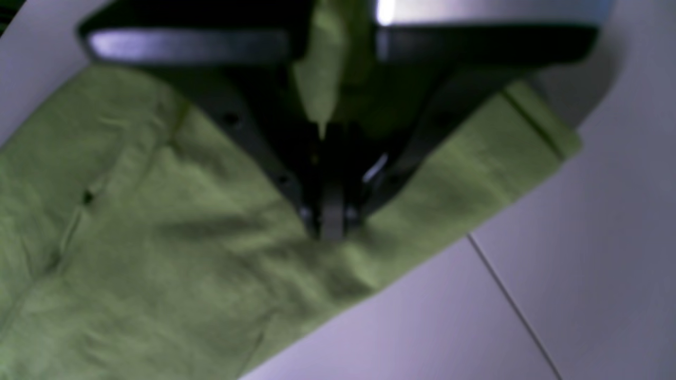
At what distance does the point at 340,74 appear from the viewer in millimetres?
111

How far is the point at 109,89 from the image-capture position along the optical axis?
0.411ft

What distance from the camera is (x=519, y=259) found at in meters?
0.111

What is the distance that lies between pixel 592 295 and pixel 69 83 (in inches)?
9.33

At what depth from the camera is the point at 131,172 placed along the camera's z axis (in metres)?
0.125

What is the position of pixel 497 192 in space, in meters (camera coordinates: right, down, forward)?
(0.062, 0.002, 0.108)

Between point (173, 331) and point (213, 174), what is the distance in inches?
2.99

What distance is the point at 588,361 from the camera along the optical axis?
0.111m

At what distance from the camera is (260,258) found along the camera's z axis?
125 millimetres

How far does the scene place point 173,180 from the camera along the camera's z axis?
0.125 meters

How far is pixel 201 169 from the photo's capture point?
0.393ft

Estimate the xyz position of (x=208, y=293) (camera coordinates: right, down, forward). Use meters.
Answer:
(-0.059, 0.048, 0.128)

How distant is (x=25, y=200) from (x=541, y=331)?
0.236 metres

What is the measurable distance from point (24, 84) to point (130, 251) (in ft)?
0.336

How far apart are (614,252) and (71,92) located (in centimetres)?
23.5

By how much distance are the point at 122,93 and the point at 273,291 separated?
0.110 meters

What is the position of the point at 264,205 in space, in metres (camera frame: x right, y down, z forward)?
(-0.034, 0.008, 0.123)

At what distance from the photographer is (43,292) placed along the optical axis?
13.4cm
